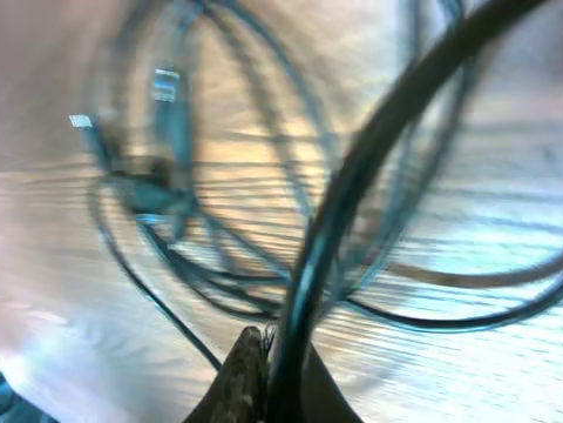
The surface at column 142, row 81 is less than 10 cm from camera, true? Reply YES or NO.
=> NO.
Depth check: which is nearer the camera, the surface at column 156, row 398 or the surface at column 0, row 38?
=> surface at column 0, row 38
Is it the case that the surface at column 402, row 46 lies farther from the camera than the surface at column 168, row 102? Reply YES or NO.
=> NO.
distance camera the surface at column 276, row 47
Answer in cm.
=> 14.3
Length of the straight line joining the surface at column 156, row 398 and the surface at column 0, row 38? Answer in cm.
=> 31.2
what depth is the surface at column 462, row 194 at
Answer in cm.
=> 12.9
